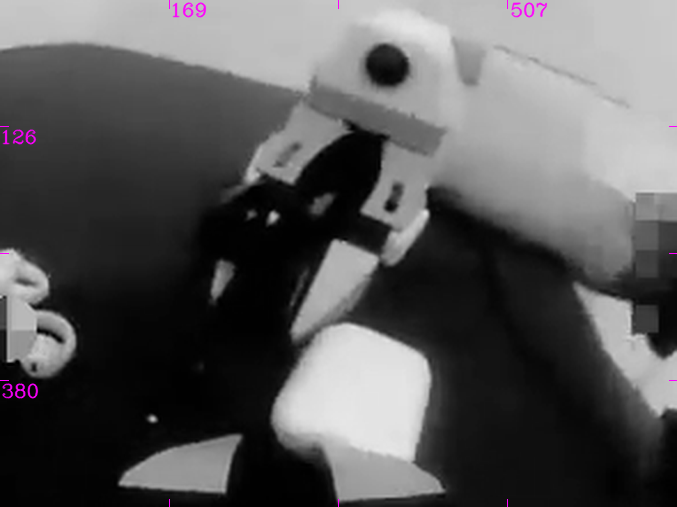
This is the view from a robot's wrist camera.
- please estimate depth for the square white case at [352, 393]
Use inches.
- 5.3 inches
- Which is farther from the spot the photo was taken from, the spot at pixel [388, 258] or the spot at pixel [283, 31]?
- the spot at pixel [283, 31]
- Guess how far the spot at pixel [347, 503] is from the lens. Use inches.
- 3.3 inches
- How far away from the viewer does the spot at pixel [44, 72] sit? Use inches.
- 17.7 inches
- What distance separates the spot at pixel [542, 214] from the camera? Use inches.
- 13.1 inches
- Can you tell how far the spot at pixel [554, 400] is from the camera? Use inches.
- 7.5 inches
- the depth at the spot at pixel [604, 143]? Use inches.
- 26.1 inches
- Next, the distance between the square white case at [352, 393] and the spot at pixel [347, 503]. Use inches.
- 2.1 inches
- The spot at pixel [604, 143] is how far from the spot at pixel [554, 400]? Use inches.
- 24.2 inches
